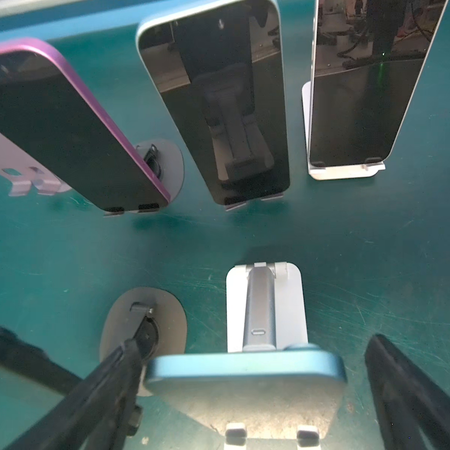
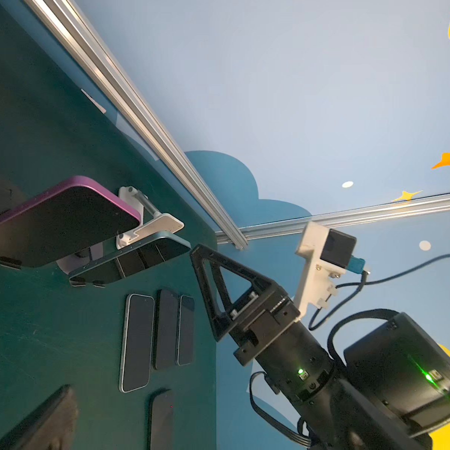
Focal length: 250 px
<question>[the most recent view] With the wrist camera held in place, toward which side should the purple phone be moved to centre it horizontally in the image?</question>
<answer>Right</answer>
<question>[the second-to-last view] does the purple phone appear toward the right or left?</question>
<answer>Left</answer>
